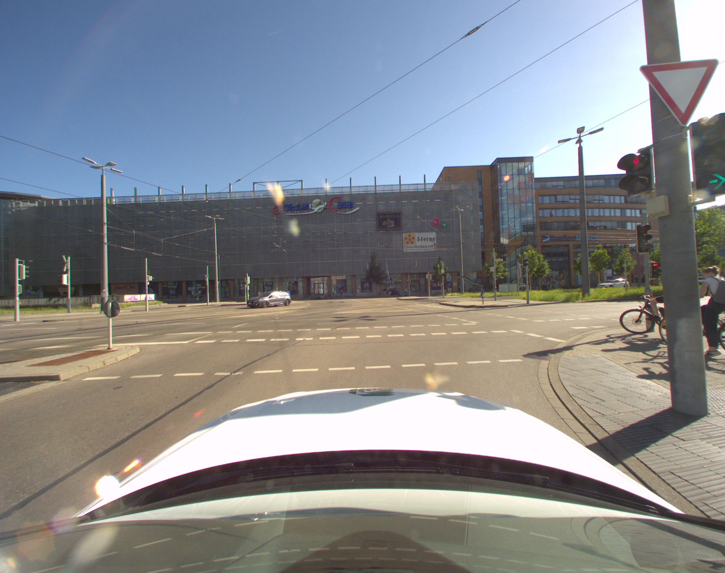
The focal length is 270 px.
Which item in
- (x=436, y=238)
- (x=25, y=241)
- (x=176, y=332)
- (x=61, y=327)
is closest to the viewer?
(x=176, y=332)

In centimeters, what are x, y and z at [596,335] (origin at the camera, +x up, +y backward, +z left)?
(-142, -763, -644)

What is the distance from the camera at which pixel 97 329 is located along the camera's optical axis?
11581mm

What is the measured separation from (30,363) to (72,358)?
0.56m

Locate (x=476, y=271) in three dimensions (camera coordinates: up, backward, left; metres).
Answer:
(2.97, -60.52, -24.22)

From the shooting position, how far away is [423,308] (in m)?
17.4

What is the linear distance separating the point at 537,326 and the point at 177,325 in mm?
14415

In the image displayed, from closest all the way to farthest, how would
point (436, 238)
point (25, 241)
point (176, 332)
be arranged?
point (176, 332), point (436, 238), point (25, 241)

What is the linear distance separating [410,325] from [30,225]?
95.8 m

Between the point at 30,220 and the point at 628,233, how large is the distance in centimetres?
13978

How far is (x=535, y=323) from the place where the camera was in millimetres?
10174

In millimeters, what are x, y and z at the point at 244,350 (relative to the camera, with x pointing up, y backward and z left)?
(-1595, -6715, 3045)

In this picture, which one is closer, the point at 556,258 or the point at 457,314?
the point at 457,314

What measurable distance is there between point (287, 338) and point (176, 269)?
2531 inches

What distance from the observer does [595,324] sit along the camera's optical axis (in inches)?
385

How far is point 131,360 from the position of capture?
5.84 metres

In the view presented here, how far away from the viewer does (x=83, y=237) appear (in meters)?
60.9

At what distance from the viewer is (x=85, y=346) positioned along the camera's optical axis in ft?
24.6

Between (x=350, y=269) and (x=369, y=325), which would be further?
(x=350, y=269)

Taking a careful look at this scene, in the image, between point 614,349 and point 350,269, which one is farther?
point 350,269

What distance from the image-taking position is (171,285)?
195 feet

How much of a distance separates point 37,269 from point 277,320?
8777 cm

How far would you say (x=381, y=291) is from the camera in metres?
58.2
